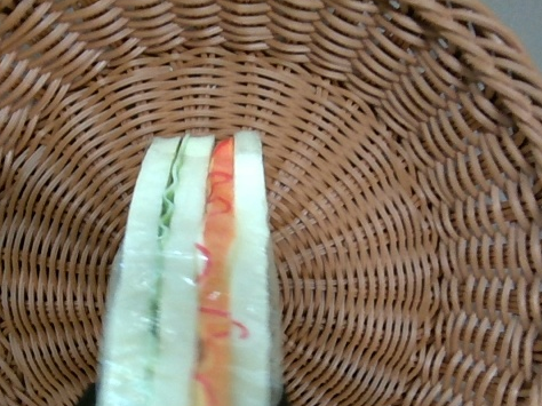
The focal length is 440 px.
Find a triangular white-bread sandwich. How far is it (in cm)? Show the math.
Pixel: (190, 377)
Opposite edges: (105, 321), (278, 345)
Size in the image = √((278 − 105)² + (345 − 321)²) = 175 px
Physical size ≈ 5.5 cm
Depth = focal length × physical size / size in the image = 440 × 5.5 / 175 = 13.8 cm
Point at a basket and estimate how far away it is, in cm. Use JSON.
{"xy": [423, 174], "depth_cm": 20.4}
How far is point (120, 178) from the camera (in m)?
0.205
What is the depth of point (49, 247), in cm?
21.4
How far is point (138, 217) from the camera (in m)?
0.158
